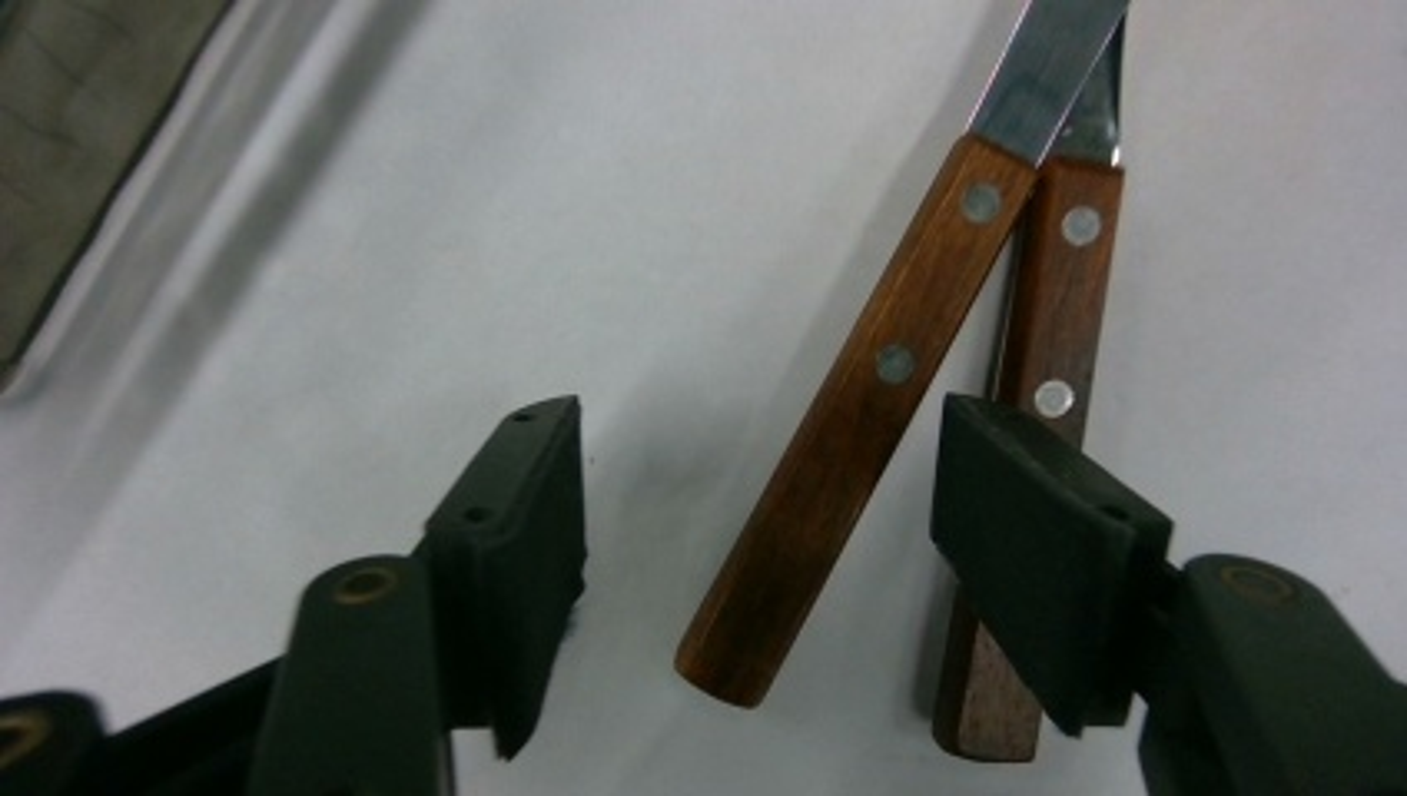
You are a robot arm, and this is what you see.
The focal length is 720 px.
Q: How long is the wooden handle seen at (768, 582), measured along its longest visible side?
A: Roughly 10 cm.
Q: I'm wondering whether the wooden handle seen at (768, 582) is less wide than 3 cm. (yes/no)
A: Yes
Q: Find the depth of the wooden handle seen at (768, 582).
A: Around 12 cm.
